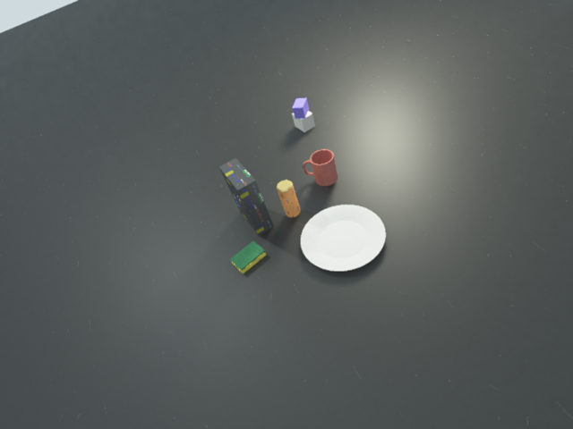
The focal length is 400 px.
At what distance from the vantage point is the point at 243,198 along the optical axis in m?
1.227

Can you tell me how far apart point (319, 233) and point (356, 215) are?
136 mm

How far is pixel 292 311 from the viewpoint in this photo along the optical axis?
112.3 centimetres

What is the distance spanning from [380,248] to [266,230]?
1.285 ft

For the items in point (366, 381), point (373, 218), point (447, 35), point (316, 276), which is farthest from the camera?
point (447, 35)

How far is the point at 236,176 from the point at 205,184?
0.408m

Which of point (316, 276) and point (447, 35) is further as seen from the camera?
point (447, 35)

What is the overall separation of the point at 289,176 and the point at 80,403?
98.0cm

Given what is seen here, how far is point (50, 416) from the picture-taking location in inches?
42.60

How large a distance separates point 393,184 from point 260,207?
1.516ft

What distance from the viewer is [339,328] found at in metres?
1.054

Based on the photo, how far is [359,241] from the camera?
1.226m

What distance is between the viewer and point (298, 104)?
1.634 m

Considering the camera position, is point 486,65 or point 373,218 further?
point 486,65

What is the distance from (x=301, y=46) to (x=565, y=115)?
1395 mm

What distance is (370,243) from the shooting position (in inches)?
47.51

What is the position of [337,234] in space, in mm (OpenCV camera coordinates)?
(164, 64, 1266)

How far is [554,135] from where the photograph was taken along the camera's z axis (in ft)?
4.382

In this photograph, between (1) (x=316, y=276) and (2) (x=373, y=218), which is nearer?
(1) (x=316, y=276)

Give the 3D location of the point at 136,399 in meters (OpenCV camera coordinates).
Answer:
(-0.399, 0.491, 1.057)

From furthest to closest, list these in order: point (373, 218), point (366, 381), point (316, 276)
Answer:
point (373, 218)
point (316, 276)
point (366, 381)

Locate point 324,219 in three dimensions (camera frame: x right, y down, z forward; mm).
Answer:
(126, 16, 1313)

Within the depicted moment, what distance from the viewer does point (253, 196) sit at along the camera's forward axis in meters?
1.241
